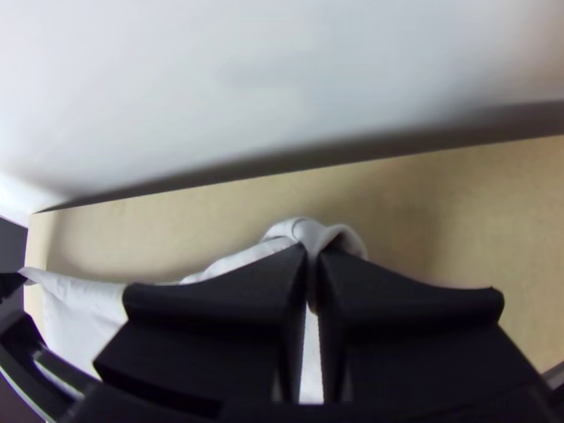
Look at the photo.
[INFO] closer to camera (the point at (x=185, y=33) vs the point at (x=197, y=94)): the point at (x=185, y=33)
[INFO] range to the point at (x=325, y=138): 21 centimeters
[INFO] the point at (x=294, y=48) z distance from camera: 12 centimeters
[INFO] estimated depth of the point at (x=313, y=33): 11 centimeters
